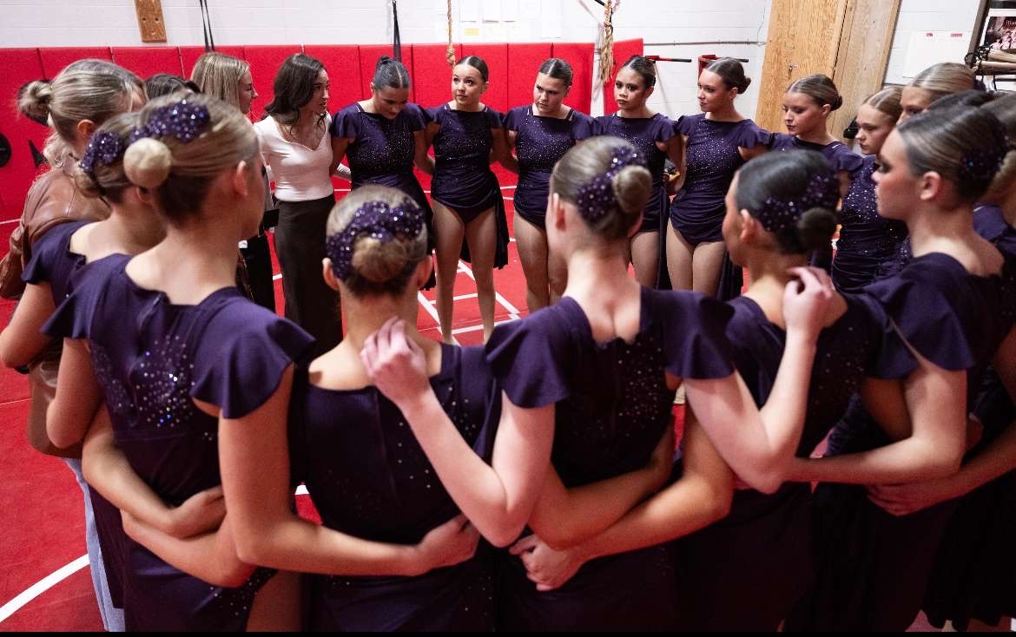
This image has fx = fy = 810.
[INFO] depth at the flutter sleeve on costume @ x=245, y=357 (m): 1.2
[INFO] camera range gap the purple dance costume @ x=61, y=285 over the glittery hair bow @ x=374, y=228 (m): 0.3
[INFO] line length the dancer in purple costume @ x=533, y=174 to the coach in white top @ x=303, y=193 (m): 1.0
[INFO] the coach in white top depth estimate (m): 3.2
